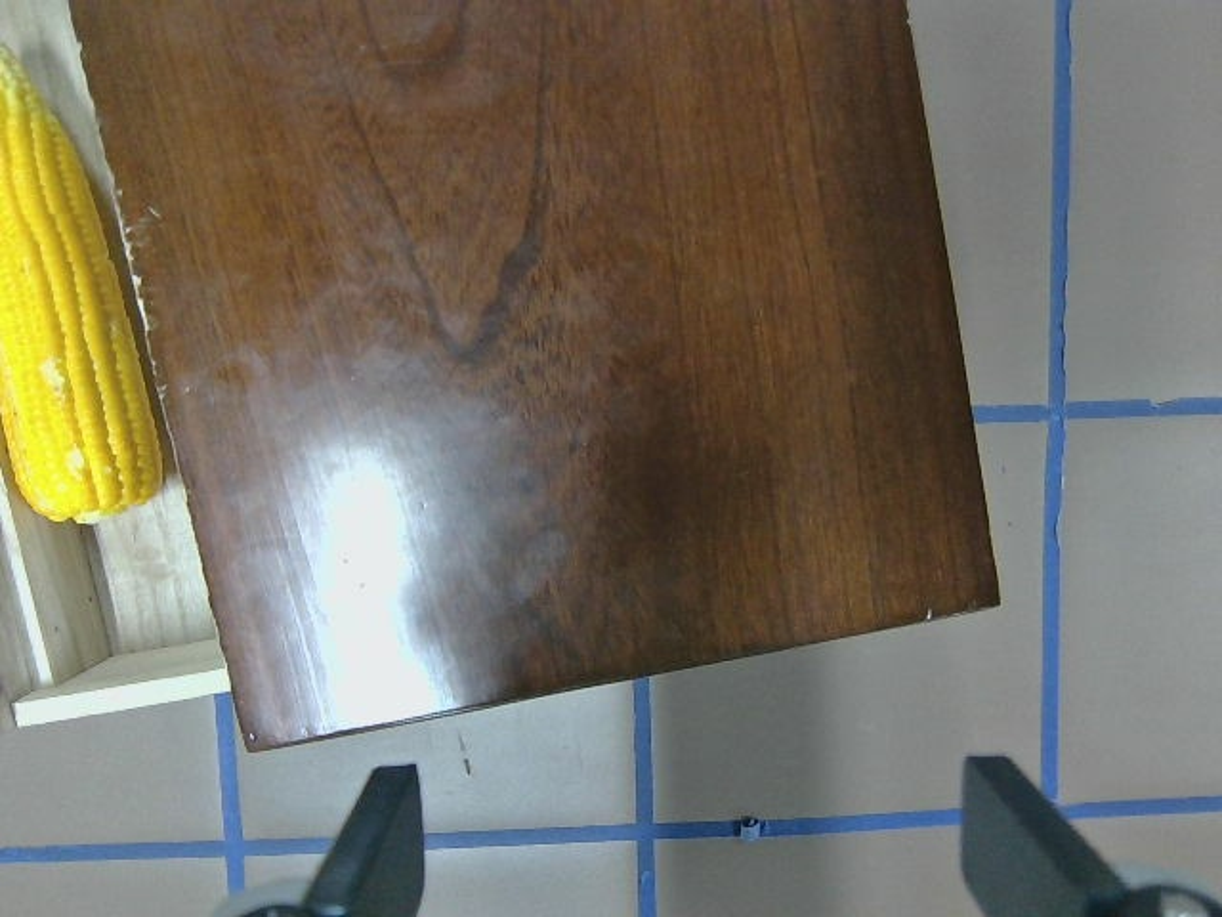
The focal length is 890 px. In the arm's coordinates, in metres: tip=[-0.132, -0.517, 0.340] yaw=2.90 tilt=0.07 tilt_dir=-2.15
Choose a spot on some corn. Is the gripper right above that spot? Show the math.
Corn: pixel (73, 400)
Going straight down, the gripper lands at: (647, 615)
Offset right in the image: about -0.209 m
Offset up in the image: about 0.076 m
Image right, in the arm's axes = (cos(yaw), sin(yaw)) = (cos(2.90), sin(2.90)) = (-0.971, 0.239)
Image up, in the arm's axes = (-sin(yaw), cos(yaw)) = (-0.239, -0.971)
Move = offset right * image right + offset up * image up = -0.209 * (-0.971, 0.239) + 0.076 * (-0.239, -0.971) = (0.185, -0.124) m
New position = tip + move = (-0.132, -0.517) + (0.185, -0.124) = (0.053, -0.641) m
Length of the move = sqrt(0.185^2 + (-0.124)^2) = 0.223 m
Lined up (within 0.02 m)? 0.223 >= 0.02, so no
